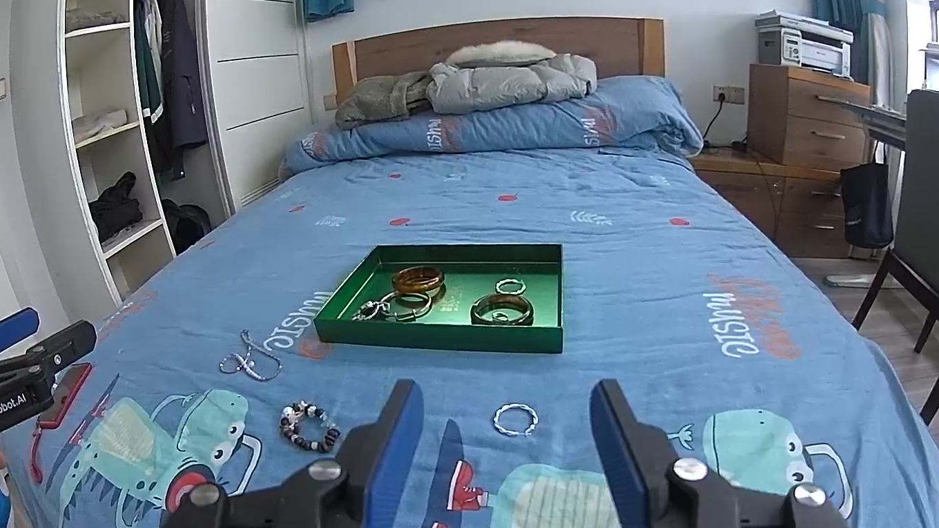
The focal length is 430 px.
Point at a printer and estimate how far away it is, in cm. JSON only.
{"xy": [790, 40], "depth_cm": 127.4}
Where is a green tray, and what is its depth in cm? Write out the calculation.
Pixel: (472, 270)
Endpoints: (329, 298), (561, 298)
Apparent size = 561 - 329 = 232 px
True size ≈ 30.8 cm
Depth = focal length × true size / apparent size = 430 × 30.8 / 232 = 57.1 cm
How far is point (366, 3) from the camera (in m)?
1.673
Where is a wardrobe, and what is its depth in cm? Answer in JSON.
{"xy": [246, 74], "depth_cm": 142.3}
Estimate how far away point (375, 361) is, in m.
0.453
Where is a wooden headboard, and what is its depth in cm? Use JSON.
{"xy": [618, 43], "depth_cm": 161.5}
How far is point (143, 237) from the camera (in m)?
1.172
